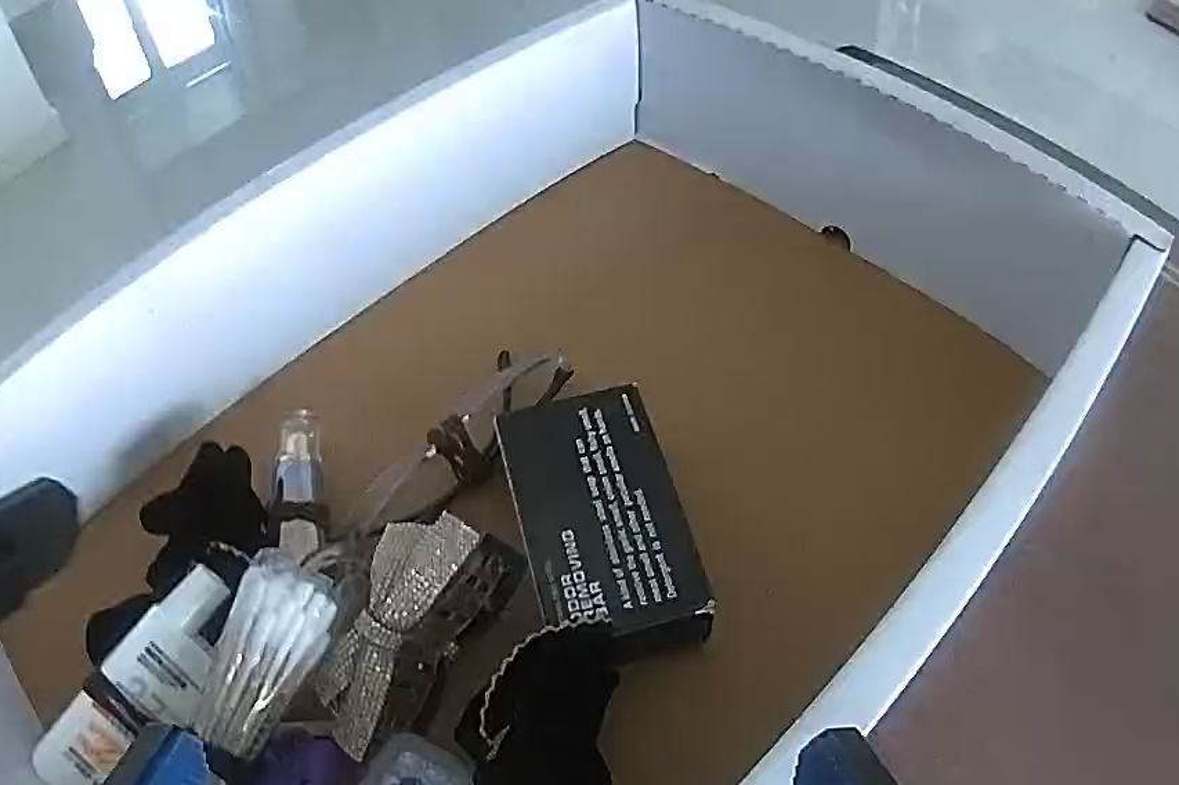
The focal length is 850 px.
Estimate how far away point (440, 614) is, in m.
0.305
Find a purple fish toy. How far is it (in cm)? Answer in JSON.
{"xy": [299, 782], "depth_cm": 27.5}
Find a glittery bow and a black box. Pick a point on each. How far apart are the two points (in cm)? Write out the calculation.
Glittery bow: at (437, 578), depth ≈ 30.0 cm
Black box: at (590, 484), depth ≈ 32.0 cm
Gap across the image ≈ 6.6 cm
Depth gap = 32.0 − 30.0 = 2.0 cm
Distance = √(gap across the image² + depth gap²) = √(6.6² + 2.0²) = 6.9 cm
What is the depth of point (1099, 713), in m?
0.269
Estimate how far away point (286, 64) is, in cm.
175.1
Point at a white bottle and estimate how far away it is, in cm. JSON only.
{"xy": [152, 677], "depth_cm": 26.7}
